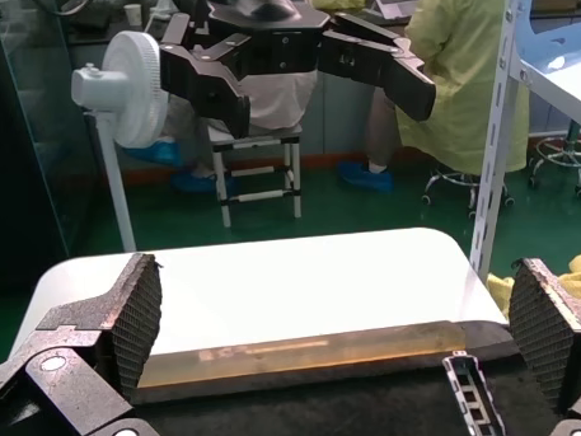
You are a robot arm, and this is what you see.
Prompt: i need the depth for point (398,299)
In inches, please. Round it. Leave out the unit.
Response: 27

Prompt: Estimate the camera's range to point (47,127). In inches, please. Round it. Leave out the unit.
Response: 76

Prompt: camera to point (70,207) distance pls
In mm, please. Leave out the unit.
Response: 2118

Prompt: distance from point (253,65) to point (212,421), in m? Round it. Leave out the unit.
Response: 0.33

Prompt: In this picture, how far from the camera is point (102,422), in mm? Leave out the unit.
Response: 86

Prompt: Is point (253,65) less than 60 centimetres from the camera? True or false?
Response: True.

